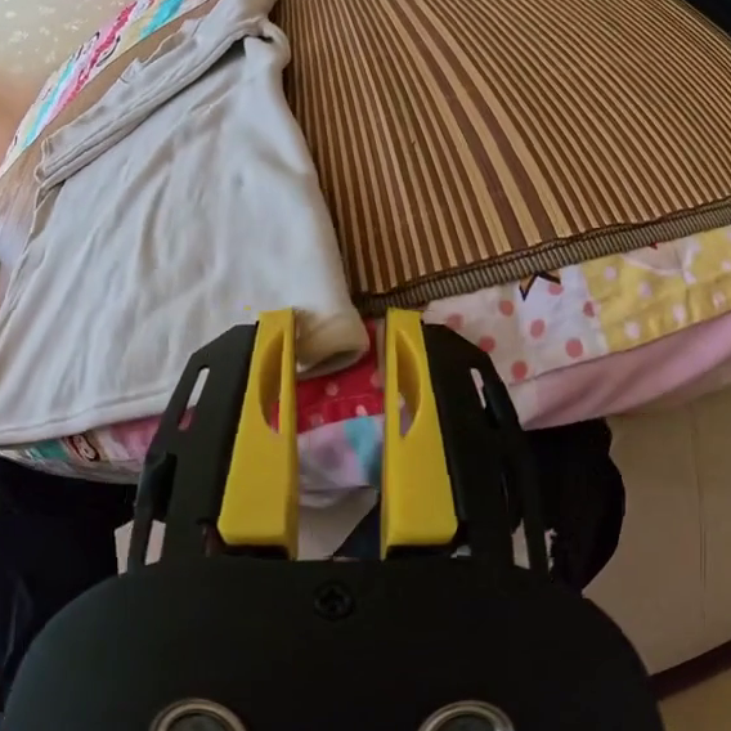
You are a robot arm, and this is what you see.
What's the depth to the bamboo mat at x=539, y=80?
Around 16.0 centimeters
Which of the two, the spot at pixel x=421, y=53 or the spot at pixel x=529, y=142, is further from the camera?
The spot at pixel x=421, y=53
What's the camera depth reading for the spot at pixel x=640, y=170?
Around 13.3 centimeters
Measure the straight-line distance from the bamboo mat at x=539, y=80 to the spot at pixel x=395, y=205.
Around 12.6 centimeters
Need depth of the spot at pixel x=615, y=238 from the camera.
Around 13.3 centimeters
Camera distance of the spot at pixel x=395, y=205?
Around 17.3 centimeters
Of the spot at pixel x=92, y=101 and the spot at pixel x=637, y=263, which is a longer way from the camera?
The spot at pixel x=92, y=101
